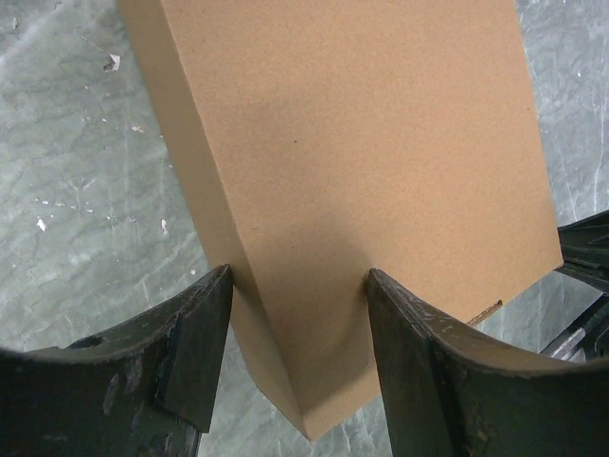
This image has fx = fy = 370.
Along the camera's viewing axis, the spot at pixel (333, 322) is 0.14 metres out.
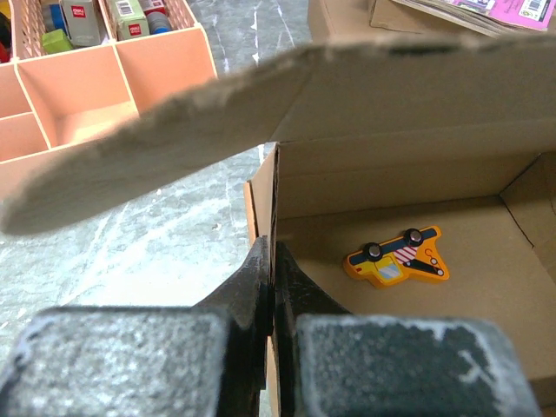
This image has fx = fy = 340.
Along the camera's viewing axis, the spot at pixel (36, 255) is 0.29 metres out.
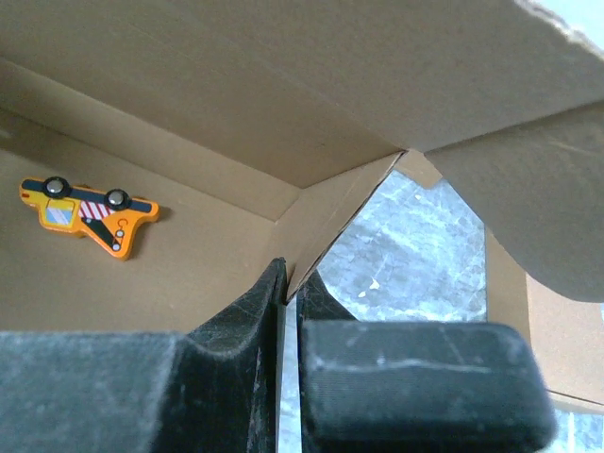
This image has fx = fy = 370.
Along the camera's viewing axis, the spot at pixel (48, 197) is 0.25 metres out.
